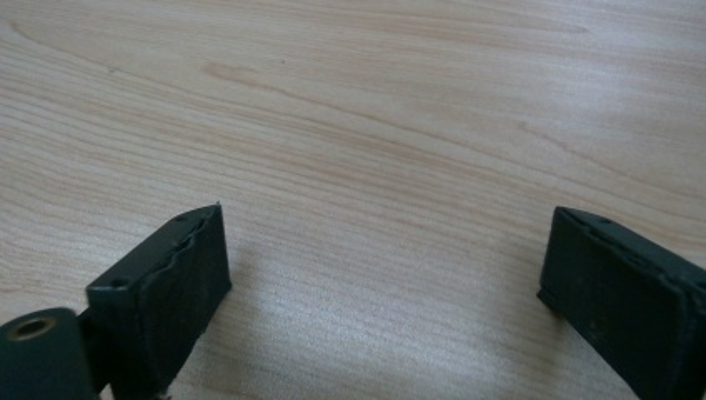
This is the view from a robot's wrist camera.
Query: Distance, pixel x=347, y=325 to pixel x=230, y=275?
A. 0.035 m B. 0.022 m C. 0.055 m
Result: A
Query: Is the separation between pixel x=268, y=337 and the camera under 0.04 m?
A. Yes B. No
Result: B
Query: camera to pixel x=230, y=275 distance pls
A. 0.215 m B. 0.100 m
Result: B
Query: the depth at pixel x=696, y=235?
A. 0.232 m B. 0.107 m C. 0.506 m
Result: B
